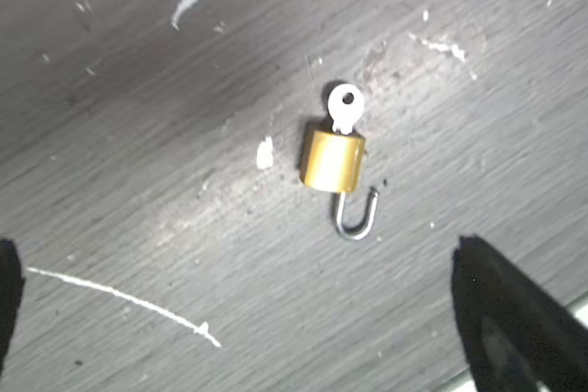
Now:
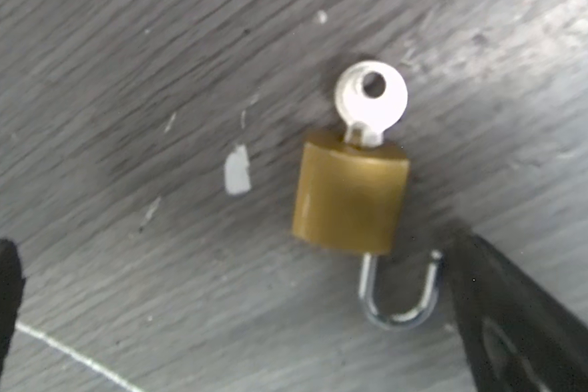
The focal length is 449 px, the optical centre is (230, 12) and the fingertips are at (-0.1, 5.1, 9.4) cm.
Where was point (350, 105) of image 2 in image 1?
[336, 109]
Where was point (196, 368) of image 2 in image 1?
[226, 293]
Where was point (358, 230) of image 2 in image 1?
[339, 179]
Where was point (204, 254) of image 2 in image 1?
[239, 210]
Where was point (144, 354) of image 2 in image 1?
[189, 290]
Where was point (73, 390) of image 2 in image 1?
[129, 329]
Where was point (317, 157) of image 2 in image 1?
[320, 138]
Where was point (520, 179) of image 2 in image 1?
[415, 149]
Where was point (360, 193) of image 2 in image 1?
[341, 158]
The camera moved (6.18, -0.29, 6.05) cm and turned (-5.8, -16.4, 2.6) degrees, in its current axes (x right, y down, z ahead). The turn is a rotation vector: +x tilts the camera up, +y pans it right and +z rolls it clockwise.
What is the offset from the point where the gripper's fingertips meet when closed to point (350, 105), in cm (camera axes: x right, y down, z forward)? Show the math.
In image 1: (336, 109)
Lens distortion: small
Corrected for the turn = (336, 109) rotated by (5.8, 16.4, -2.6) degrees = (487, 62)
Parallax in x = 487 - 350 = 137 px
Pixels from centre = 487 - 230 = 257 px
Depth = (focal length * move right - pixels from centre * move ahead) / parallax = (449 * 6.18 - 257 * 6.05) / 137 = (2774.82 - 1554.85) / 137 = 1219.97 / 137 = 8.9 cm
Right of the camera = (x - centre x) * depth / focal length = (350 - 230) * 8.9 / 449 = 2.4 cm
Down from the camera = (y - centre y) * depth / focal length = (105 - 12) * 8.9 / 449 = 1.8 cm
From the fingertips = (right, down, depth) - fingertips = (2.4, 1.8, 8.9) - (-0.1, 5.1, 9.4) = (2.5, -3.3, -0.5) cm
Between the fingers? no
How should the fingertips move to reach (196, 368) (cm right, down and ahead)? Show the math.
In image 1: (226, 293)
Lens distortion: small
Corrected for the turn = (226, 293) rotated by (5.8, 16.4, -2.6) degrees = (366, 240)
Parallax in x = 366 - 196 = 170 px
Pixels from centre = 366 - 230 = 136 px
Depth = (focal length * move right - pixels from centre * move ahead) / parallax = (449 * 6.18 - 136 * 6.05) / 170 = (2774.82 - 822.8) / 170 = 1952.02 / 170 = 11.5 cm
Right of the camera: about -0.9 cm
Down from the camera: about 8.6 cm
From the fingertips = (right, down, depth) - fingertips = (-0.9, 8.6, 11.5) - (-0.1, 5.1, 9.4) = (-0.8, 3.5, 2.1) cm
Between the fingers? no
